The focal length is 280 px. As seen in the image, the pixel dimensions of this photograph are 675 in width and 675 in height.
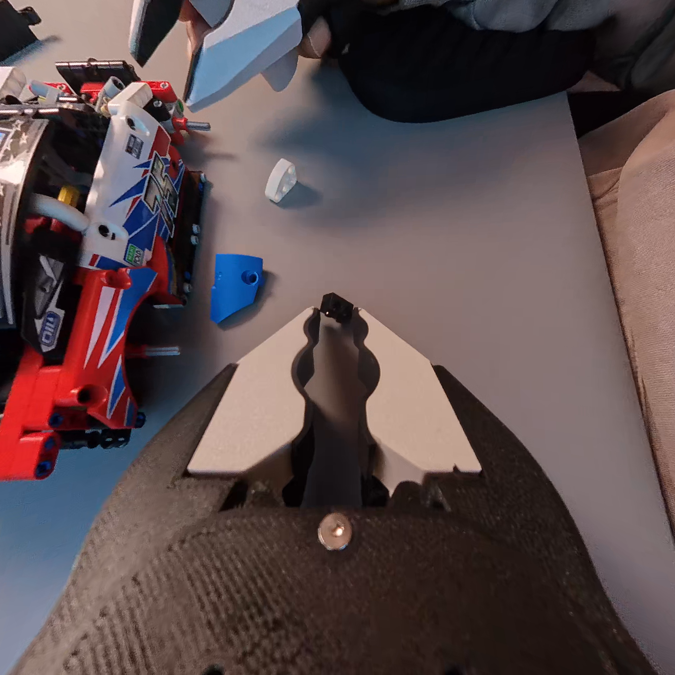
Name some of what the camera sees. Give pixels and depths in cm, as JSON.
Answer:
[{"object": "loose blue panel", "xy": [235, 287], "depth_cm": 15.4}]

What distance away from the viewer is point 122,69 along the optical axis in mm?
173

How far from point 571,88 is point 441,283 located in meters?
0.206

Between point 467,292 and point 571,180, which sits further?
point 571,180

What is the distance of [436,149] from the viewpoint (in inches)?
7.77

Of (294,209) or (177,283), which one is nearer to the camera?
(177,283)

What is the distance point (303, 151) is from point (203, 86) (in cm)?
7.7

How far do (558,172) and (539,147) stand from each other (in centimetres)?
2.3

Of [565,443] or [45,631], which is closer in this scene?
[45,631]

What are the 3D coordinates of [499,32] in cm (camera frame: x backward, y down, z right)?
(-19.9, -21.4, 11.4)

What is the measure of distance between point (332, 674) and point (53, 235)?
0.152 metres

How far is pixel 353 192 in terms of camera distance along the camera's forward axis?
0.613ft

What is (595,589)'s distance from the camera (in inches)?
1.85

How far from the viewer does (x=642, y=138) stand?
16.9cm

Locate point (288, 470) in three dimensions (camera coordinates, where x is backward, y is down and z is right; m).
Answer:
(-0.071, 0.033, -0.012)

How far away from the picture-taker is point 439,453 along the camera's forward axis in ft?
0.222

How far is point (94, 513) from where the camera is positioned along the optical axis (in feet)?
0.433

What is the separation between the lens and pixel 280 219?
181mm
